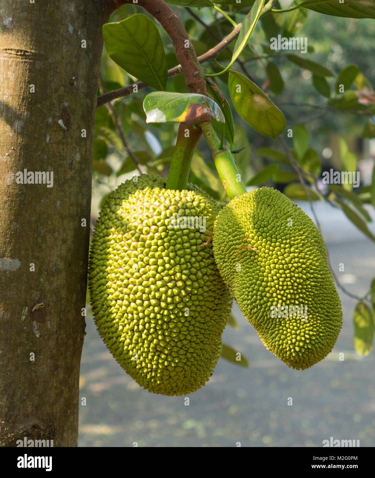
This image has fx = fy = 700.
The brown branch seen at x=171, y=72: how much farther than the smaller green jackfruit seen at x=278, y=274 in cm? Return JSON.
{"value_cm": 20.2}
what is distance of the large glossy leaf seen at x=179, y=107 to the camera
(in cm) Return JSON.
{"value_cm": 86.5}
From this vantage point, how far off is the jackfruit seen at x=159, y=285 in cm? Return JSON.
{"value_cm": 98.3}
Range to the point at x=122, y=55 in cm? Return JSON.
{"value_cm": 100.3}
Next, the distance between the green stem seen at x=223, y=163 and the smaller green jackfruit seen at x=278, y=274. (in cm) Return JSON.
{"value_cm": 18.7}
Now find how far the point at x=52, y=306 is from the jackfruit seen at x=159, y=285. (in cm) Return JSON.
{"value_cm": 15.1}
